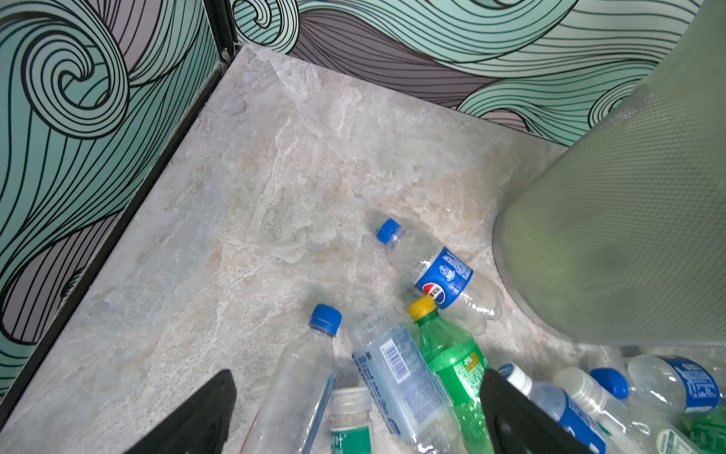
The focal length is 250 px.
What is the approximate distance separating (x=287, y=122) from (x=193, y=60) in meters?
0.189

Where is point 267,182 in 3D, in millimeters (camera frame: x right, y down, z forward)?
(-123, -64, 347)

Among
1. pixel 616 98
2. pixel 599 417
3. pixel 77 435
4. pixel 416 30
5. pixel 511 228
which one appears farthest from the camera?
pixel 616 98

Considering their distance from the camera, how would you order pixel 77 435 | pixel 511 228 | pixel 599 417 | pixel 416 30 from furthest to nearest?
pixel 416 30
pixel 511 228
pixel 599 417
pixel 77 435

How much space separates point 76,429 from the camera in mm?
219

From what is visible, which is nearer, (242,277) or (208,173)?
(242,277)

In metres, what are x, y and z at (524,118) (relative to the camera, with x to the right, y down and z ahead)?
(0.329, -0.210, 0.502)

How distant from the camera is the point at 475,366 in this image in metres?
0.242

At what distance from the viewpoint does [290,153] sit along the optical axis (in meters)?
0.373

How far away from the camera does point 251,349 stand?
26.7 centimetres

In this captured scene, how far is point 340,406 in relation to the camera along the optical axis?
239mm

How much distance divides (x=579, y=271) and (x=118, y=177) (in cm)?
55.6

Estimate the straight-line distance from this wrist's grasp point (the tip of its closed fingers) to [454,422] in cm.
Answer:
19.1

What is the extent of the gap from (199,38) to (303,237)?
1.206 ft

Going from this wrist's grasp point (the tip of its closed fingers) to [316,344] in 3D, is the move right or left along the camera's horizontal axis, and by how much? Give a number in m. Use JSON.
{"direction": "left", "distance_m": 0.041}

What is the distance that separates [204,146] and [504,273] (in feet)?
1.454

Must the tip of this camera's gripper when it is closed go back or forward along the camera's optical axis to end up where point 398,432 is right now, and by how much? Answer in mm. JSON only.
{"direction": "forward", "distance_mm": 127}

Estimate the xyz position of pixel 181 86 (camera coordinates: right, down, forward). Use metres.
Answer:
(-0.276, -0.215, 0.398)

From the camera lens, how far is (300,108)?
0.411m

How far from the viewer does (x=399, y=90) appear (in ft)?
1.634

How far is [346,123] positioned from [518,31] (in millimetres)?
295

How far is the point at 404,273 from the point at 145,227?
30.6cm

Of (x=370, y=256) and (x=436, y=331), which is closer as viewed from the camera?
(x=436, y=331)

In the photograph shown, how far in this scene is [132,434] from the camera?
0.224 m

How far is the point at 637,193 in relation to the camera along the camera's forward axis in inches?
8.28

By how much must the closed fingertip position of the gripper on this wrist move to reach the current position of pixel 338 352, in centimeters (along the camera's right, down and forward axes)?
(-2.1, 7.3, 18.9)

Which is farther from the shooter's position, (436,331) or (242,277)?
(242,277)
